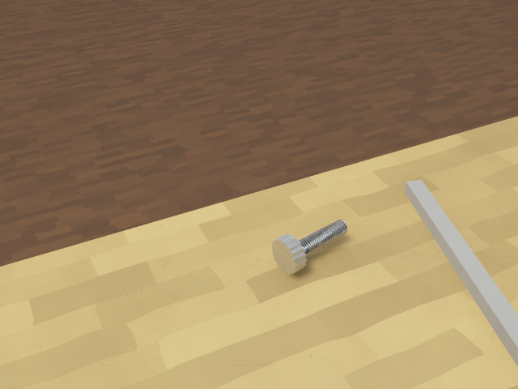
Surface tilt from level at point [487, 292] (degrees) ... 1
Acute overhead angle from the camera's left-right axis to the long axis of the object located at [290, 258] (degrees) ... 37
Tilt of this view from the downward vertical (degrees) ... 55
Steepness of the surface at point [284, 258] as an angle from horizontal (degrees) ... 90
